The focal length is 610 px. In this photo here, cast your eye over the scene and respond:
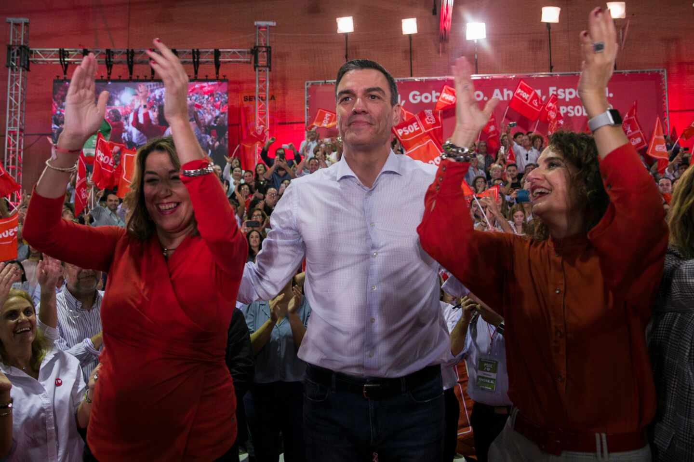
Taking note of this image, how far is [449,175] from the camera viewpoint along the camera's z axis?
1650 mm

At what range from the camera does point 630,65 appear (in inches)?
512

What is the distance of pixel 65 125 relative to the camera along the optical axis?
1.73 metres

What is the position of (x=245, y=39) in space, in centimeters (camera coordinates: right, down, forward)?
(-235, -441, 1403)

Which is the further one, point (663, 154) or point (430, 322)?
point (663, 154)

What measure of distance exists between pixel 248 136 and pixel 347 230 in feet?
32.9

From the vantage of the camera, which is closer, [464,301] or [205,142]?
[464,301]

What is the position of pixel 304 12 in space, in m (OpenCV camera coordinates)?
(-0.97, -5.02, 13.98)

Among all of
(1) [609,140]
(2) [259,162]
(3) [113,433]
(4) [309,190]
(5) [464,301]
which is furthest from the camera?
(2) [259,162]

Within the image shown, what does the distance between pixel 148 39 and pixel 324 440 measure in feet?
46.3

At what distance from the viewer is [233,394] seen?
1.89m

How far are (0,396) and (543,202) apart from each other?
208cm

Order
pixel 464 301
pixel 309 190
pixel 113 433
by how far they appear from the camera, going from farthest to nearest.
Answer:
pixel 464 301 → pixel 309 190 → pixel 113 433

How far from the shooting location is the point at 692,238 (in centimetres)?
180

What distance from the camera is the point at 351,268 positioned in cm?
193

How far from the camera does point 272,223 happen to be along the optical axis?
208cm

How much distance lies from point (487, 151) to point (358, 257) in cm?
957

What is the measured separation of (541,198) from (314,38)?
42.3 feet

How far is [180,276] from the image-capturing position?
5.81ft

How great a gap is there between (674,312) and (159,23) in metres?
14.5

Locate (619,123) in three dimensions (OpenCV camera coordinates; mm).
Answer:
(662, -260, 1477)

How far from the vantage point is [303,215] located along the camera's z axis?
79.5 inches

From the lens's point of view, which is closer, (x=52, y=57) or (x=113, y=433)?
(x=113, y=433)
